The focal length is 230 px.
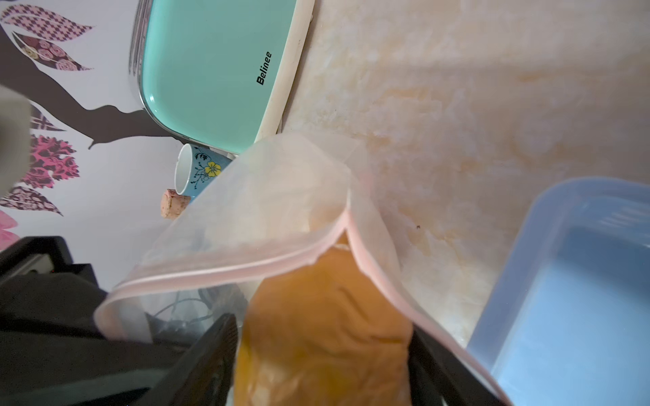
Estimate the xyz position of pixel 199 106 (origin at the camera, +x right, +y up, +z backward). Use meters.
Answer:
(-0.153, 0.108, -0.296)

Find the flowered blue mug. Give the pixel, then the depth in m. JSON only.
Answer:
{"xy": [196, 172], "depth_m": 0.363}

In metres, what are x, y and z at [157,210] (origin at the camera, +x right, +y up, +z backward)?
(-0.358, -0.032, -0.513)

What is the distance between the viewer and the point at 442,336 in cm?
7.6

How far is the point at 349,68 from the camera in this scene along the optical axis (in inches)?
11.62

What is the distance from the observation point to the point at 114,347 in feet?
0.264

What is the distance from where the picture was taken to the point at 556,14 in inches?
6.50

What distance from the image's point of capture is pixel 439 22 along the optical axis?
223 millimetres

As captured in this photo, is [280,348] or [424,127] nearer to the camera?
[280,348]

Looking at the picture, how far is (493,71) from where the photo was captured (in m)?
0.187

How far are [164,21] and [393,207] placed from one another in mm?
311

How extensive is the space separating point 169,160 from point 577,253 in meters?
0.605

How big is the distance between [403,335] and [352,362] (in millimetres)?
19

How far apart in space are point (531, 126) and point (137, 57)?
0.416 m

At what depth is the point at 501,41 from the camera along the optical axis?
0.610 feet

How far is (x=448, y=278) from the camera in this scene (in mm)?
190

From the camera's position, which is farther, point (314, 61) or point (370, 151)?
point (314, 61)

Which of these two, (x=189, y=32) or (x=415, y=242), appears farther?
(x=189, y=32)
